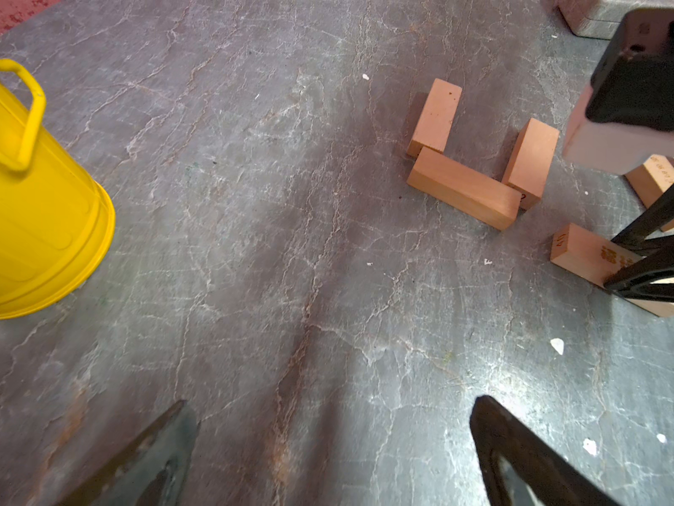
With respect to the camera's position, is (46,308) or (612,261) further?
(612,261)

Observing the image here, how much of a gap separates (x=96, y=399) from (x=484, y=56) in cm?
39.8

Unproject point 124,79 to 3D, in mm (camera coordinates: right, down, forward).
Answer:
(-171, -131, 225)

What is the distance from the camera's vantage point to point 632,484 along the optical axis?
149mm

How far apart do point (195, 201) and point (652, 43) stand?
225 millimetres

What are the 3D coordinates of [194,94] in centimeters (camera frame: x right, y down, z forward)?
(-11.5, -12.0, 22.7)

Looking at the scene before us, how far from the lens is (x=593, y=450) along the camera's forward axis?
154 millimetres

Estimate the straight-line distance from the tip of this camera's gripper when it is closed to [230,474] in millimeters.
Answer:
78

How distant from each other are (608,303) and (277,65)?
0.30 m

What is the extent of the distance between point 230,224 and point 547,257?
219mm

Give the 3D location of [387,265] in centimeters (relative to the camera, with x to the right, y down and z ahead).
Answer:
(3.3, 0.8, 18.5)

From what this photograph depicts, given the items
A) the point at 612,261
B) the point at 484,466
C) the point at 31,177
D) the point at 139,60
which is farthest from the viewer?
the point at 139,60

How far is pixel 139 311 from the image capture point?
0.16m

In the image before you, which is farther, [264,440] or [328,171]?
[328,171]

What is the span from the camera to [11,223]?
117 mm

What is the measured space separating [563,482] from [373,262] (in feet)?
0.43

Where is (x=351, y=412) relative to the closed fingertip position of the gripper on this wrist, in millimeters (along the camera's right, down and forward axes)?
(8, 28, 53)

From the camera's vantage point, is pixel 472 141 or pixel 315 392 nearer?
pixel 315 392

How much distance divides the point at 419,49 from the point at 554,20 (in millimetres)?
187

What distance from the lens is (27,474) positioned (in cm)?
12.6

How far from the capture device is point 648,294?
0.17 m

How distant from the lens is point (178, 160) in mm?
200

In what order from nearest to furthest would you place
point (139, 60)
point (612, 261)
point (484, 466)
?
point (484, 466) → point (612, 261) → point (139, 60)

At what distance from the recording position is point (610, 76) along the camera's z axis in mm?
105

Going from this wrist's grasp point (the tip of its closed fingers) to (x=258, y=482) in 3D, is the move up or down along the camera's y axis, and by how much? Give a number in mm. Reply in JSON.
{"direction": "down", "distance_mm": 51}

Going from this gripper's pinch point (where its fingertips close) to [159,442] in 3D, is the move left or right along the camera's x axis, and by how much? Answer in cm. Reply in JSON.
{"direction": "left", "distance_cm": 4.7}

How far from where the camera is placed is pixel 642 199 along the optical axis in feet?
0.75
